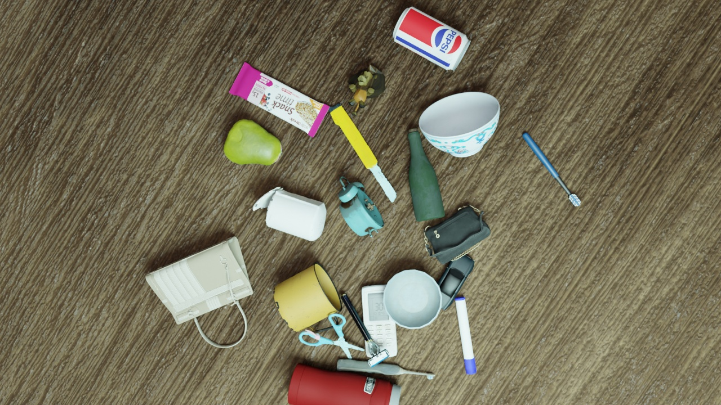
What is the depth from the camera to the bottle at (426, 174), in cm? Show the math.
Edge pixels: (412, 128), (431, 220)
Real size across the view ≈ 17.6 cm
Size in the image = √((431 − 412)² + (220 − 128)²) = 94 px
Focal length ≈ 520 px
Depth = focal length × real size ÷ size in the image = 520 × 17.6 ÷ 94 = 97.4 cm
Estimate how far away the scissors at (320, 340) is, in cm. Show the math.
Edge pixels: (302, 343), (345, 317)
Real size across the view ≈ 9.3 cm
Size in the image = √((345 − 302)² + (343 − 317)²) = 50 px
Depth = focal length × real size ÷ size in the image = 520 × 9.3 ÷ 50 = 96.7 cm
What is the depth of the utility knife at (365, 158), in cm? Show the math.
Edge pixels: (332, 106), (396, 198)
Real size across the view ≈ 21.6 cm
Size in the image = √((396 − 332)² + (198 − 106)²) = 112 px
Depth = focal length × real size ÷ size in the image = 520 × 21.6 ÷ 112 = 100.3 cm
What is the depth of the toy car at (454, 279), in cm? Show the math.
Edge pixels: (472, 259), (442, 309)
Real size across the view ≈ 11.0 cm
Size in the image = √((472 − 442)² + (309 − 259)²) = 58 px
Depth = focal length × real size ÷ size in the image = 520 × 11.0 ÷ 58 = 98.6 cm
